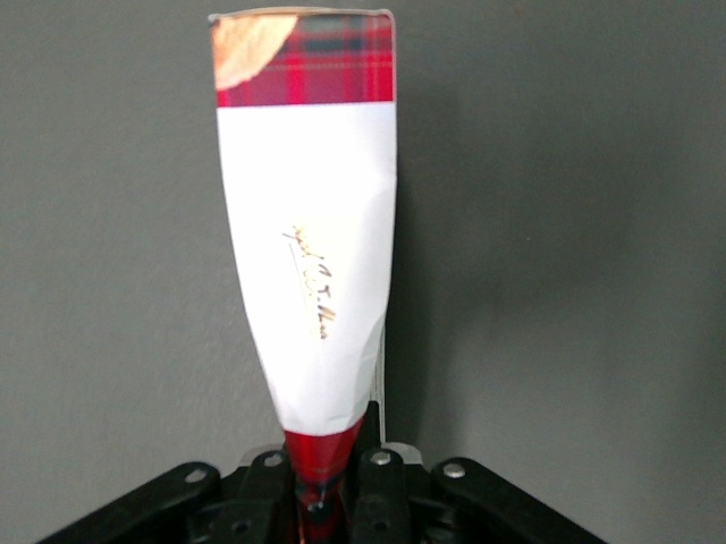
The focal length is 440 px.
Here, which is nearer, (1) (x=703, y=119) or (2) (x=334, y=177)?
(2) (x=334, y=177)

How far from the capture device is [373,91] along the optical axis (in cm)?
9.2

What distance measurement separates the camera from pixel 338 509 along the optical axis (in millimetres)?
113

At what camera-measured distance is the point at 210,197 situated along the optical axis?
0.592 feet

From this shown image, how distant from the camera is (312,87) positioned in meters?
0.089

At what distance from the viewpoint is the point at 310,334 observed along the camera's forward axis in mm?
101

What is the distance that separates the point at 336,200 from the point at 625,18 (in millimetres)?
148

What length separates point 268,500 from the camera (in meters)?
0.093

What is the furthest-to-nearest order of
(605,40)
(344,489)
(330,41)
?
(605,40) > (344,489) > (330,41)

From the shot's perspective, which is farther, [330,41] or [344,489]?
[344,489]

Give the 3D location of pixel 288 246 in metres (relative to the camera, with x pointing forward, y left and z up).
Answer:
(0.097, 0.017, 0.007)

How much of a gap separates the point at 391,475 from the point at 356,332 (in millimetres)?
37

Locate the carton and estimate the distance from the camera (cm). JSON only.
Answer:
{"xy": [312, 262], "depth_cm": 9.7}

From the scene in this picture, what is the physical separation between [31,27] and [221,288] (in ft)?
0.414

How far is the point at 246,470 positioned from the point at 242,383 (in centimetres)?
8.1

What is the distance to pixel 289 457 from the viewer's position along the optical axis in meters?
0.116

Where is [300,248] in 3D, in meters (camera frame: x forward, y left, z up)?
(0.097, 0.015, 0.006)

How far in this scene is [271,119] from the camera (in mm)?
91
